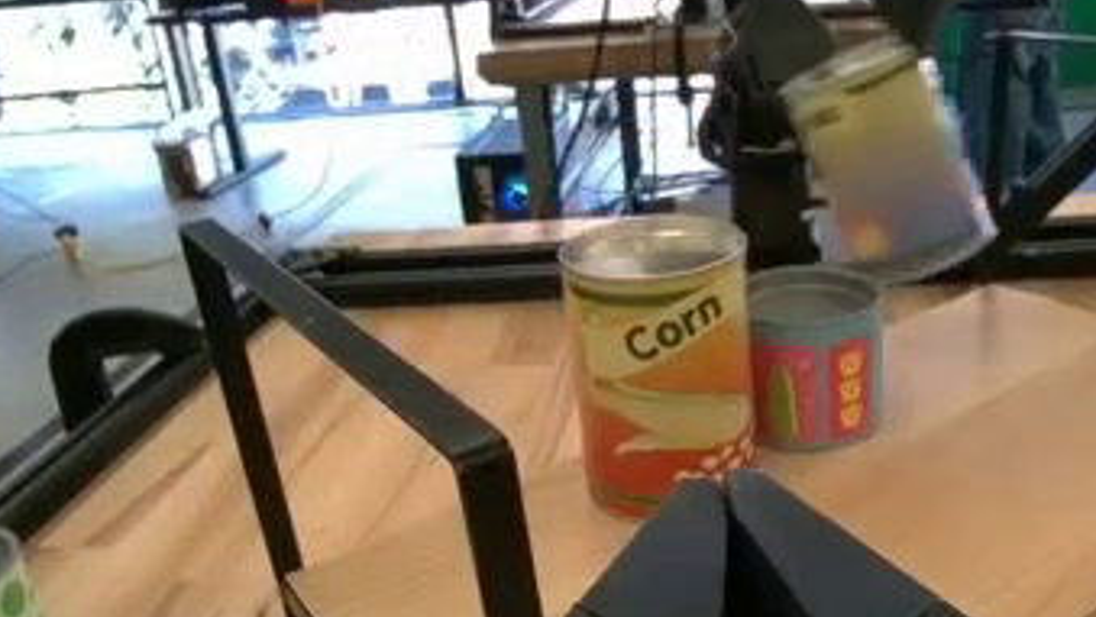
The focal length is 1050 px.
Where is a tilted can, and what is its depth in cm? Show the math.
Pixel: (887, 156)
Edge pixels: (844, 49), (934, 274)
Size in the image = √((934 − 844)² + (274 − 49)²) = 242 px
True size ≈ 10.9 cm
Depth = focal length × true size ÷ size in the image = 1050 × 10.9 ÷ 242 = 47.3 cm
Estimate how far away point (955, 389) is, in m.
0.464
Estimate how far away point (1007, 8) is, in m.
1.952
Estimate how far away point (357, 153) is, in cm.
419.3
